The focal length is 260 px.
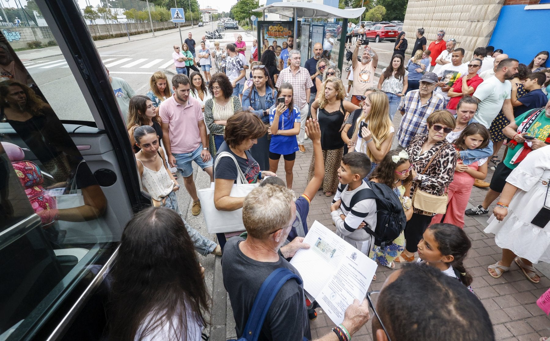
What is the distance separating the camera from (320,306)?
1538mm

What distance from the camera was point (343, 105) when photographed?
4211 millimetres

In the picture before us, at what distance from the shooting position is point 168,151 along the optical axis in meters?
3.93

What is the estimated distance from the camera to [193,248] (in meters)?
1.52

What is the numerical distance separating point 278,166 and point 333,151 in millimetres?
1737

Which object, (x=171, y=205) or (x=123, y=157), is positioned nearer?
(x=123, y=157)

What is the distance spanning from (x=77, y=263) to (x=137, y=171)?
847 mm

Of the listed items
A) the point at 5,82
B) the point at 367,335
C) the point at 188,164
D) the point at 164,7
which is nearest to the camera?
the point at 5,82

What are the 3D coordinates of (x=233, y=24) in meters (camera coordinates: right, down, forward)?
(-8.82, -30.90, 55.75)

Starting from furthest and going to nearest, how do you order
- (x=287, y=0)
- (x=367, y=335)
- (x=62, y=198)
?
(x=287, y=0)
(x=367, y=335)
(x=62, y=198)

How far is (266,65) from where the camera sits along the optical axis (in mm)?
8469

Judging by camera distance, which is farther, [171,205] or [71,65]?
[171,205]

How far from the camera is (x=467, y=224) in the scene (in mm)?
4078

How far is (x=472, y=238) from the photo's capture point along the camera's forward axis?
12.4 feet

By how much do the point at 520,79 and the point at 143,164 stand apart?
22.1ft

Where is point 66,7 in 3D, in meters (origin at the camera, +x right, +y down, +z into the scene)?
(-1.21, -0.94, 1.53)

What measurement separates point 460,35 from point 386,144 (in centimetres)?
1386

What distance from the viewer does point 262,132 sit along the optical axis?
2408mm

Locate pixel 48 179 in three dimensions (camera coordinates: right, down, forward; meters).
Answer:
(-1.30, 0.05, 1.51)

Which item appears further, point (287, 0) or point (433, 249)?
point (287, 0)

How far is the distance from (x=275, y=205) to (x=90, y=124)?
1.61m

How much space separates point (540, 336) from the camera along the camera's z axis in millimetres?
2508

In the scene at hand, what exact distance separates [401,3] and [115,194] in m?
49.2
